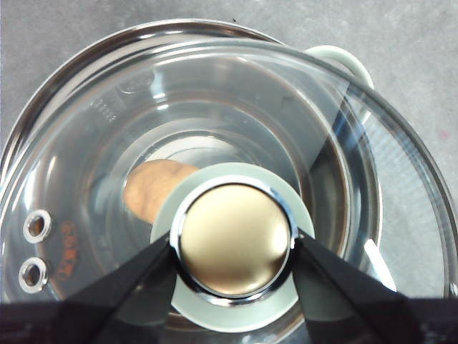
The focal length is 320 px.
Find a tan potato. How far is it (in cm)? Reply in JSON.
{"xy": [152, 188], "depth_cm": 20.9}
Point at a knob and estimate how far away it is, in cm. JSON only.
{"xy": [235, 247], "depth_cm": 10.9}
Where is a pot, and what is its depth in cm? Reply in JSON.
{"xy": [86, 79], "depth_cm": 20.2}
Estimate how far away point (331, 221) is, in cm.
21.7
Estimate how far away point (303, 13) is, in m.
0.386
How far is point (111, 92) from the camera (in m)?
0.205
